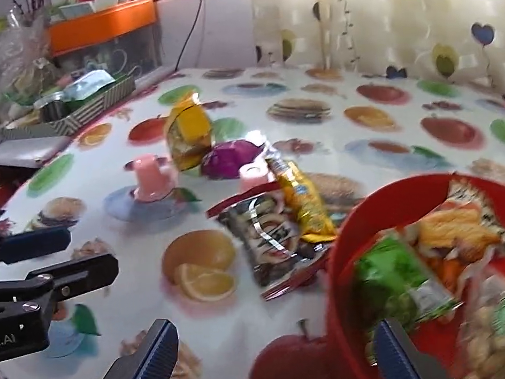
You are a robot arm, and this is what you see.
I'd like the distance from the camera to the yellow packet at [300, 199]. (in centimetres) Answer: It's about 27.9 centimetres away.
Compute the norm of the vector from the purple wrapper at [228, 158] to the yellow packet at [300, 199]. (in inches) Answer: The distance is about 4.1 inches.
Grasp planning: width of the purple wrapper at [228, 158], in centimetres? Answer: 5.6 centimetres or so.
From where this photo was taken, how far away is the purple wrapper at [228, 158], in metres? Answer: Somewhere near 0.337 metres.
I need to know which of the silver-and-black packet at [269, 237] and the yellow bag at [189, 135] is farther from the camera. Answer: the yellow bag
